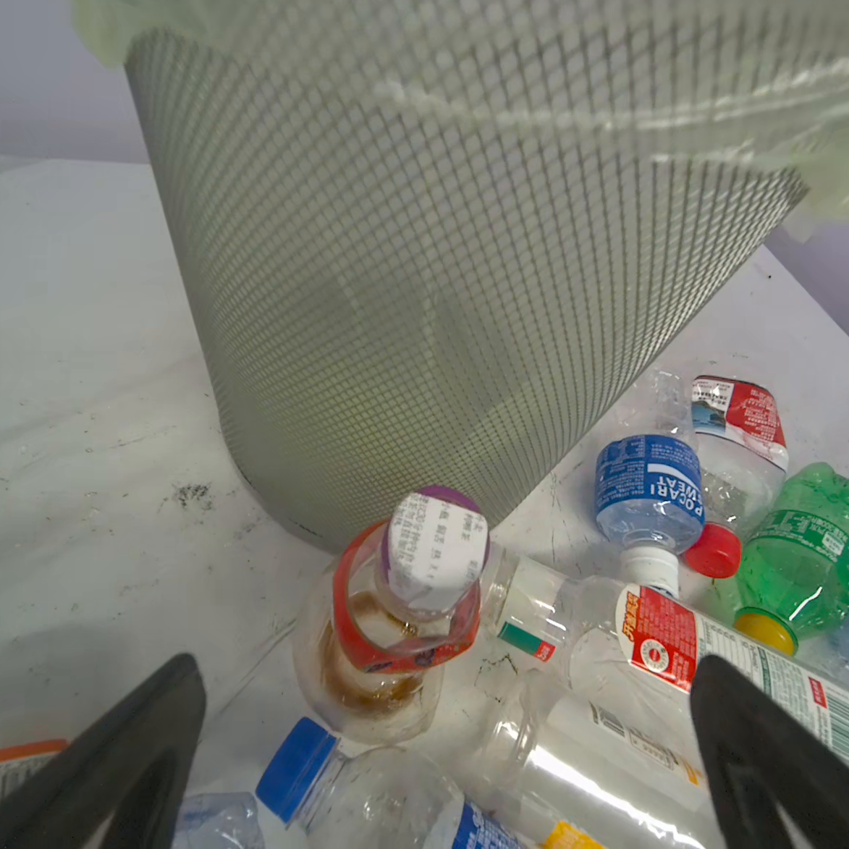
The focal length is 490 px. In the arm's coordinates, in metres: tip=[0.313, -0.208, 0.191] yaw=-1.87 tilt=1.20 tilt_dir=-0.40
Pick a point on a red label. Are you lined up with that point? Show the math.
Red label: at (419, 657)
Where the gripper would land if it went straight down: (365, 776)
Gap right in the image ≈ 0.009 m
Gap up in the image ≈ 0.027 m
Image right, in the arm's axes = (cos(yaw), sin(yaw)) = (cos(-1.87), sin(-1.87)) = (-0.295, -0.956)
Image up, in the arm's axes = (-sin(yaw), cos(yaw)) = (0.956, -0.295)
Move = gap right · image right + gap up · image up = 0.009 · (-0.295, -0.956) + 0.027 · (0.956, -0.295) = (0.023, -0.017) m
Target = tip + move = (0.313, -0.208) + (0.023, -0.017) = (0.336, -0.225) m
Distance to move = √(0.023² + (-0.017)²) = 0.029 m
Lined up (within 0.02 m)? 0.029 ≥ 0.02, so no
